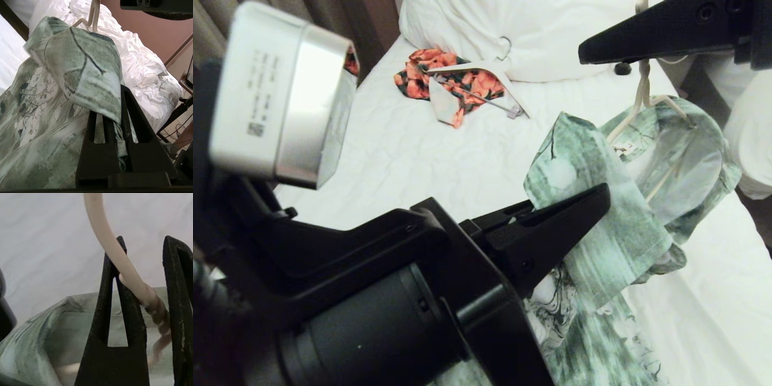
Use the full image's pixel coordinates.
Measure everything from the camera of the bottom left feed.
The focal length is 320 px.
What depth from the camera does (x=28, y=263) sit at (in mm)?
650

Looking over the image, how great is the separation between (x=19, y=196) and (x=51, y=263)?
0.634 feet

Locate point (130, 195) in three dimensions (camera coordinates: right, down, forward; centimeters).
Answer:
(6.5, -18.2, 60.0)

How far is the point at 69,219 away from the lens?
0.64 m

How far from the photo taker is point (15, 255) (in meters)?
0.67

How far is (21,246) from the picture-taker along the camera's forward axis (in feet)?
2.19

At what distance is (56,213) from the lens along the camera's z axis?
65.7cm

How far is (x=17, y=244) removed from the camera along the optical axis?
2.209 ft

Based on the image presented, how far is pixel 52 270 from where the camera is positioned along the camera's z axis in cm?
62.5

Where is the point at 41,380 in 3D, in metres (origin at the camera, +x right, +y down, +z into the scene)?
(-0.029, 0.048, 0.179)

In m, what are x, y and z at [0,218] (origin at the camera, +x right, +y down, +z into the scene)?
(-0.209, -0.156, 0.709)

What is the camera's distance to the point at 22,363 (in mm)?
184

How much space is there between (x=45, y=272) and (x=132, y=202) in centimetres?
21.5

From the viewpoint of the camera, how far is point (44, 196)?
26.93 inches
